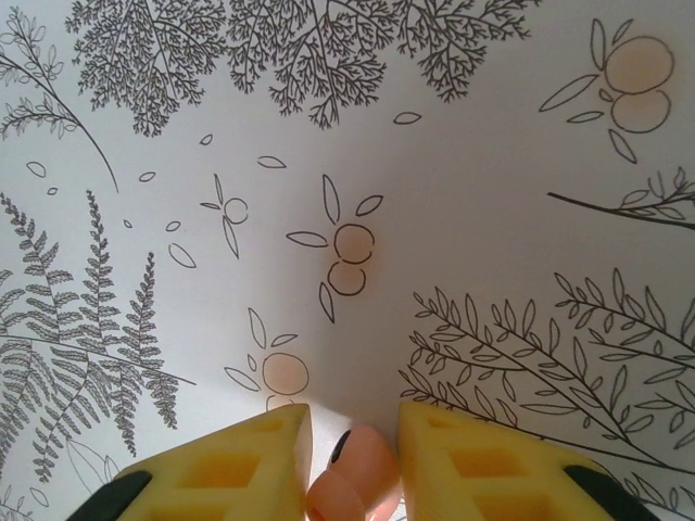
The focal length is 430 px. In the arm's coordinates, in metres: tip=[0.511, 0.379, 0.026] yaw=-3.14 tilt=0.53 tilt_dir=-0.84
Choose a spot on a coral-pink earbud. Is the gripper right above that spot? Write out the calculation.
Coral-pink earbud: pixel (358, 487)
Going straight down, the gripper lands at: (358, 419)
Error right in the image ≈ 0.003 m
Error up in the image ≈ -0.011 m
Image right, in the arm's axes = (cos(yaw), sin(yaw)) = (cos(-3.14), sin(-3.14)) = (-1.000, -0.002)
Image up, in the arm's axes = (-sin(yaw), cos(yaw)) = (0.002, -1.000)
Move = error right × image right + error up × image up = 0.003 × (-1.000, -0.002) + (-0.011) × (0.002, -1.000) = (-0.003, 0.011) m
Target = tip + move = (0.511, 0.379) + (-0.003, 0.011) = (0.508, 0.390) m
Length of the move = √((-0.003)² + 0.011²) = 0.011 m
Lined up (within 0.02 m)? 0.011 < 0.02, so yes
